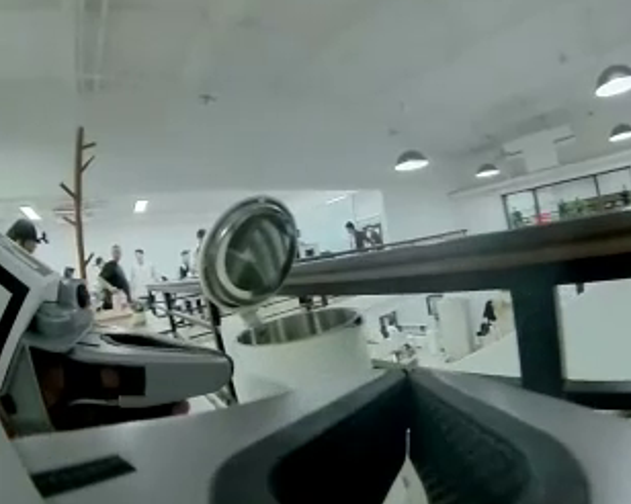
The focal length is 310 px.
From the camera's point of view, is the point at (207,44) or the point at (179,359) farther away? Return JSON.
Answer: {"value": "point at (207,44)"}
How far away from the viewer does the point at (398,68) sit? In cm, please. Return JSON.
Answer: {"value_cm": 370}
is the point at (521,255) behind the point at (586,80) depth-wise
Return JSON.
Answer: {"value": false}
